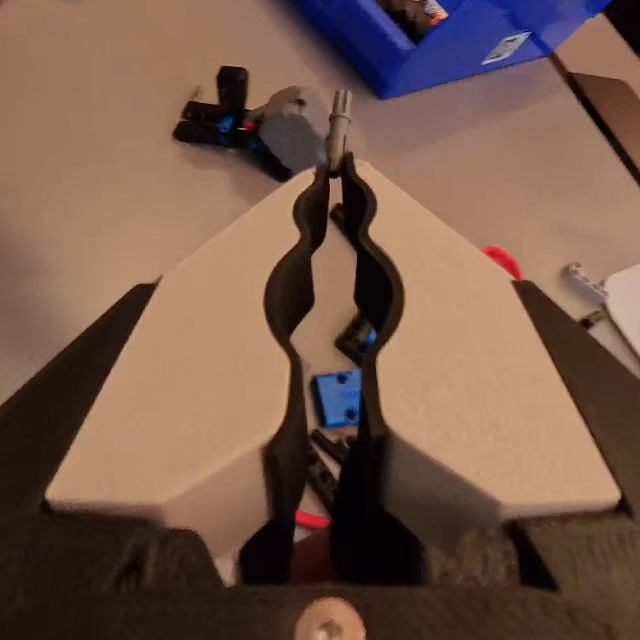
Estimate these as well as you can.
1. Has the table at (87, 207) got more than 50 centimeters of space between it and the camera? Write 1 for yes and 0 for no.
0
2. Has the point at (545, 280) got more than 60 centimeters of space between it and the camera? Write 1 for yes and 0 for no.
0
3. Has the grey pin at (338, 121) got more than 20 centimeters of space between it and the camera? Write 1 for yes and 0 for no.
0
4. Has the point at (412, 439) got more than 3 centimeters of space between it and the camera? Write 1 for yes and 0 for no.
1
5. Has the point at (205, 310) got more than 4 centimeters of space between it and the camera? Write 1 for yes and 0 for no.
1
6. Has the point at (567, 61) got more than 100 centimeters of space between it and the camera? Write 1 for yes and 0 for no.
0
